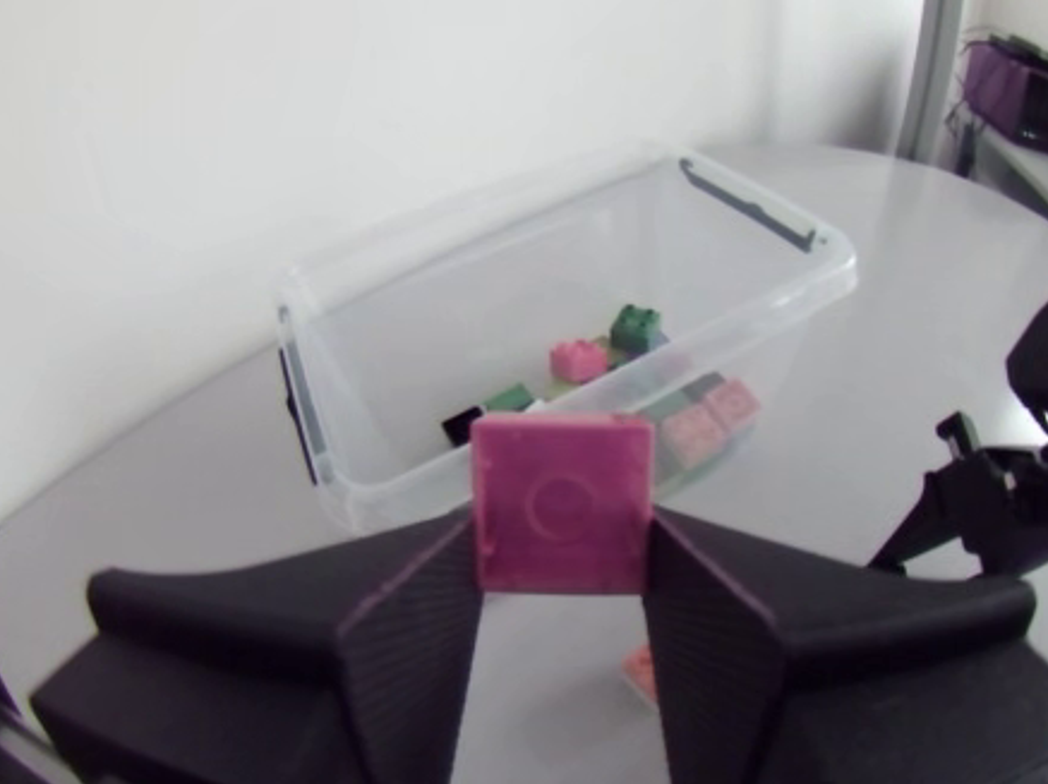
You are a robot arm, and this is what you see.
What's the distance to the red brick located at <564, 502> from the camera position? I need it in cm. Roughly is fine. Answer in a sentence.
Its depth is about 9 centimeters.

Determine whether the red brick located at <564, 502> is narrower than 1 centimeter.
No

